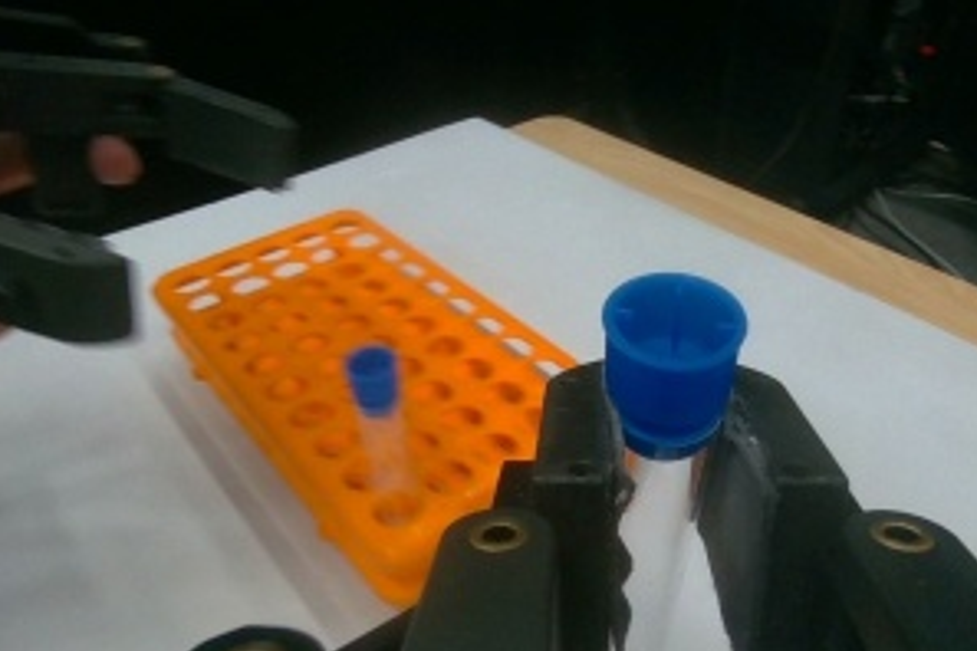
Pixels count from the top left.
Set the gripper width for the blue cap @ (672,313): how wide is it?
13mm
